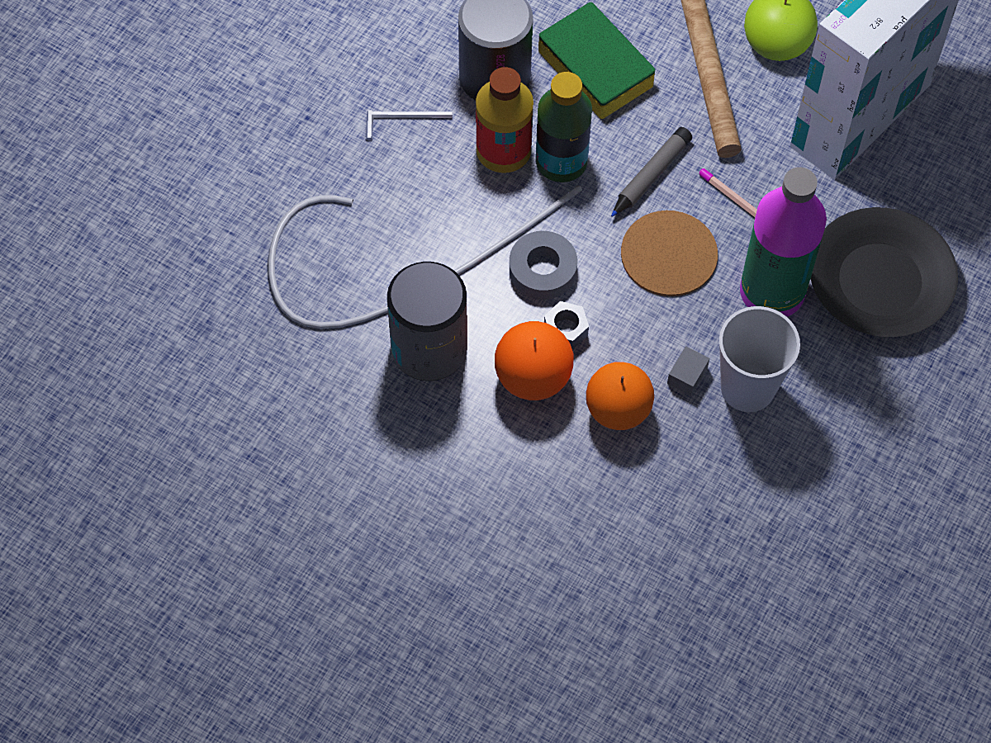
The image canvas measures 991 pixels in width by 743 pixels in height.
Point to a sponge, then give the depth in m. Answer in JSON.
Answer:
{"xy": [597, 59], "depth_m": 2.173}

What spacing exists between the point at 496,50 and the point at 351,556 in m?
0.522

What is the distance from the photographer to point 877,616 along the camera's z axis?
76.29 inches

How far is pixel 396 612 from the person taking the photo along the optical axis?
6.353 feet

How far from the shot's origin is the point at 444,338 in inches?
77.44

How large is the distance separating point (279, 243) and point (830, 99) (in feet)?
1.828

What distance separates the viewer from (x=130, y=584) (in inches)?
76.64

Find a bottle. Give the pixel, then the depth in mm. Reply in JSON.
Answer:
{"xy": [563, 130], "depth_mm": 2058}

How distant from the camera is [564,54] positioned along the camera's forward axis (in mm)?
2175

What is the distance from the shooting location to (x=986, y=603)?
6.378 feet

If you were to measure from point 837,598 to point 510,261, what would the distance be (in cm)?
45.4

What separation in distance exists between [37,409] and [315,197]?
346 millimetres

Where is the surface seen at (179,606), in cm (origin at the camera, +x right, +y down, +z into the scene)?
(-28.8, 21.4, 193.7)

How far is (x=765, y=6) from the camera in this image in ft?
7.093

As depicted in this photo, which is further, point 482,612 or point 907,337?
point 907,337

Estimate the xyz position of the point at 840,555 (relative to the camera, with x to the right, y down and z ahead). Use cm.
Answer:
(31.9, 17.0, 196.4)

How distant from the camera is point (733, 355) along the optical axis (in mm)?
2025

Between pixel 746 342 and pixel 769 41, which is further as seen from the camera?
pixel 769 41
